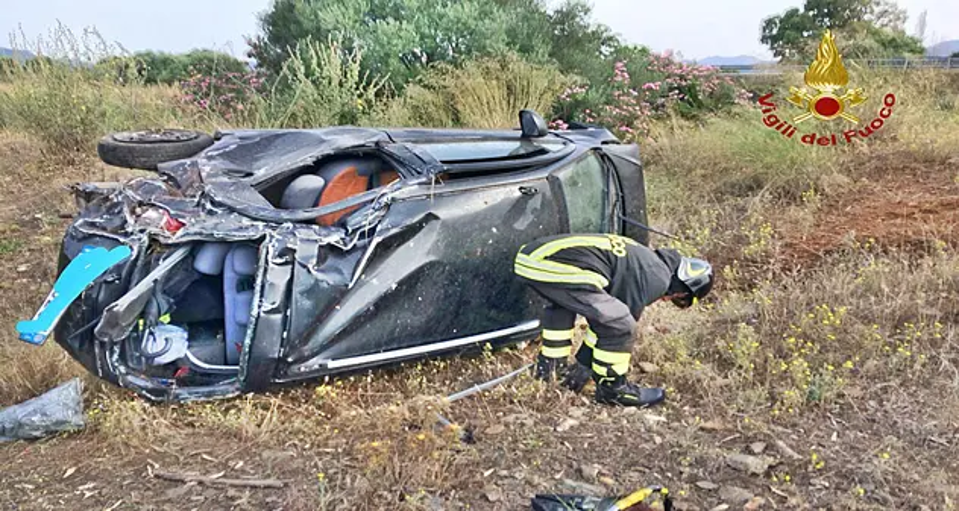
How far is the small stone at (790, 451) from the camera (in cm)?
327.9
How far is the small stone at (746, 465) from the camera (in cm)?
316.6
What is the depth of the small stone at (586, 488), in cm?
301.6
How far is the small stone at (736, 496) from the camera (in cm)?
295.9
